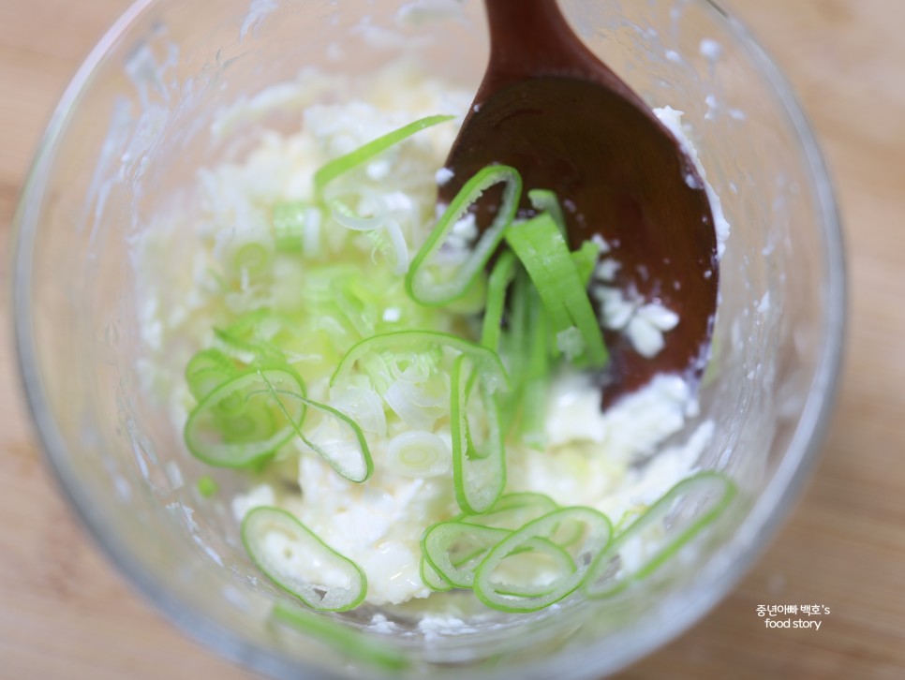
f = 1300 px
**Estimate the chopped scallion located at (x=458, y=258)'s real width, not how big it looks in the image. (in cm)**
1.0

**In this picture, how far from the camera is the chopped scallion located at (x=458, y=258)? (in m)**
0.209

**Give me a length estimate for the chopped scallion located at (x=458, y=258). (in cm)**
2.6

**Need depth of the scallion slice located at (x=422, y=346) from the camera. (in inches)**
7.8

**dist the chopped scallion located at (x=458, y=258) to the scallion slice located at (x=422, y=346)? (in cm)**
1.9

